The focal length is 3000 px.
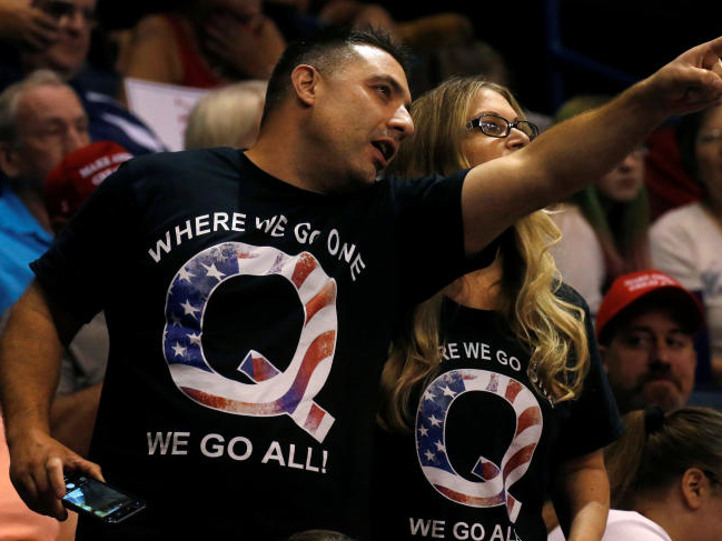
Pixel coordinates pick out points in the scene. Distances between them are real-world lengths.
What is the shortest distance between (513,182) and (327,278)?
1.30ft

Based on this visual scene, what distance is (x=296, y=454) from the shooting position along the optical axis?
5.19 metres

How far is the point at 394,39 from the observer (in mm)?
6067

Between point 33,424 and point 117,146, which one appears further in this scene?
point 117,146

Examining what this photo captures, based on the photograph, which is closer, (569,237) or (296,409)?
(296,409)

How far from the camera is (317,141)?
5.61 metres

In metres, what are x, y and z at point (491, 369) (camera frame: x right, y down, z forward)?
(0.26, 0.20, 6.07)

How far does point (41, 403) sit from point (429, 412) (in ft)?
3.06

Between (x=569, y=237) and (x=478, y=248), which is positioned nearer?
(x=478, y=248)

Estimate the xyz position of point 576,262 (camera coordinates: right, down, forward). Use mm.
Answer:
(739, -27, 10271)

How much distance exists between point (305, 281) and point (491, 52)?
673cm

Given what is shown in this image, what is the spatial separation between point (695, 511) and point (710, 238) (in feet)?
12.6

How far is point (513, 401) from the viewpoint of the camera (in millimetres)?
6040

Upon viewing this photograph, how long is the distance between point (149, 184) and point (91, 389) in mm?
1236

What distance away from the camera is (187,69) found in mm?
11591

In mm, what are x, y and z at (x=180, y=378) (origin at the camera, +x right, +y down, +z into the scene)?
(-314, 188, 5222)

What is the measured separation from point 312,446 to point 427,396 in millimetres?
792

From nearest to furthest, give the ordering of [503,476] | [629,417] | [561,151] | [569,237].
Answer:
[561,151]
[503,476]
[629,417]
[569,237]

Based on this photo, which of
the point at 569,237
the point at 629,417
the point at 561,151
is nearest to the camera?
the point at 561,151

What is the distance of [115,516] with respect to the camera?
4880 millimetres

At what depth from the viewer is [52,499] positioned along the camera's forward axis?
496 cm

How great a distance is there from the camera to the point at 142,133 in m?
10.5

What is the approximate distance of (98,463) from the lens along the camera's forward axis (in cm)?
538
